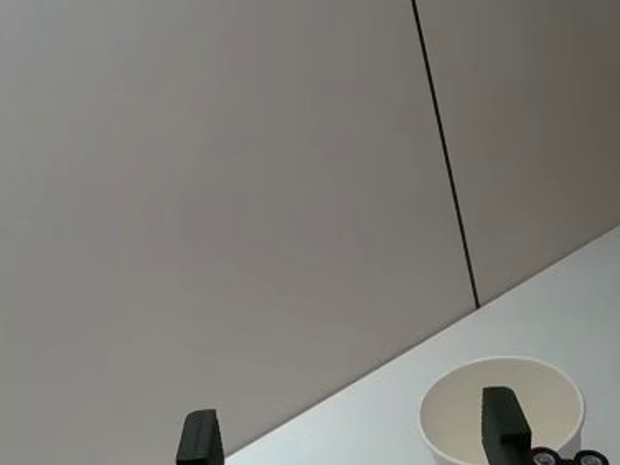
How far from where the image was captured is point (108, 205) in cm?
41.9

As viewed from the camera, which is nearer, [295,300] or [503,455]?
[503,455]

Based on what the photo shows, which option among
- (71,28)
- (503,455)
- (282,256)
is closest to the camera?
(503,455)

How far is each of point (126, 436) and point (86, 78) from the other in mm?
244

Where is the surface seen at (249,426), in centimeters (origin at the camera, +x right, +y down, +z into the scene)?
(-4.6, 14.8, 50.7)

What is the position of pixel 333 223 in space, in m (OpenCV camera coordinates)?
(0.019, -0.007, 0.507)

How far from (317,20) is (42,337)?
284mm

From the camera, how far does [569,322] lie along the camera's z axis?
55.3 centimetres

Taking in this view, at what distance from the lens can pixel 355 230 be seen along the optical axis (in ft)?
1.703

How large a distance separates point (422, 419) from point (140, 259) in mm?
214

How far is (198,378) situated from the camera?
1.569 feet

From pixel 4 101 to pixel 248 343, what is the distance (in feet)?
0.778

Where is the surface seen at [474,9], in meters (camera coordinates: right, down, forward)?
(0.136, -0.186, 0.529)

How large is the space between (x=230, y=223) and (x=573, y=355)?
28.9cm

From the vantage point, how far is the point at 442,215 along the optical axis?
0.561 metres

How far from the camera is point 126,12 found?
398mm

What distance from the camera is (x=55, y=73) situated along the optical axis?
38.6 centimetres

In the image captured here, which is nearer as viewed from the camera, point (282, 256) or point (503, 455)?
point (503, 455)

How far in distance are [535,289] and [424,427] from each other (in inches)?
12.54

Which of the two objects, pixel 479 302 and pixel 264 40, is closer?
pixel 264 40

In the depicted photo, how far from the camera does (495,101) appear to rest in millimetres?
562

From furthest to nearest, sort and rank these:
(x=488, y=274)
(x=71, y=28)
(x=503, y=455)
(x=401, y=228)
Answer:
1. (x=488, y=274)
2. (x=401, y=228)
3. (x=71, y=28)
4. (x=503, y=455)

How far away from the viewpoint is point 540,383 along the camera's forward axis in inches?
13.66
